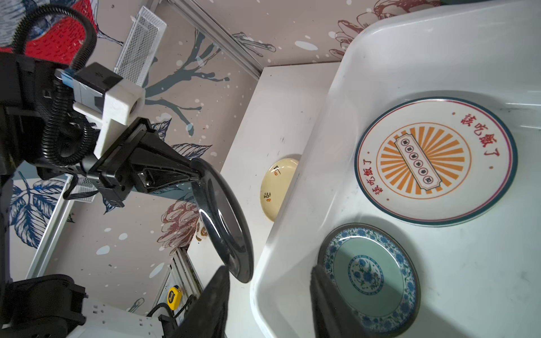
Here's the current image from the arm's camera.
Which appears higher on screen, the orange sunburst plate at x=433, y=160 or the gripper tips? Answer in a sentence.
The orange sunburst plate at x=433, y=160 is higher in the photo.

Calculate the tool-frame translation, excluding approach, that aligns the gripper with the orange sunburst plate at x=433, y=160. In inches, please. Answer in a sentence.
The alignment correction needed for the orange sunburst plate at x=433, y=160 in the gripper's frame is 9.5 inches right and 1.2 inches down.

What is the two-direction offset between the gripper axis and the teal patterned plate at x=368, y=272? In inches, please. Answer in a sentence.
The sideways and vertical offset from the gripper's axis to the teal patterned plate at x=368, y=272 is 6.4 inches right and 7.7 inches down.

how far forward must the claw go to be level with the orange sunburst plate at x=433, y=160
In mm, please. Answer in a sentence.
In the gripper's forward direction, the gap from the tips to the orange sunburst plate at x=433, y=160 measures 185 millimeters.

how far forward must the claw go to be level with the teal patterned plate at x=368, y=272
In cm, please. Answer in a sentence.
Ignoring sideways offset, the teal patterned plate at x=368, y=272 is ahead of the fingertips along the gripper's pointing direction by 14.0 centimeters.

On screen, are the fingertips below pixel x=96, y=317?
No.

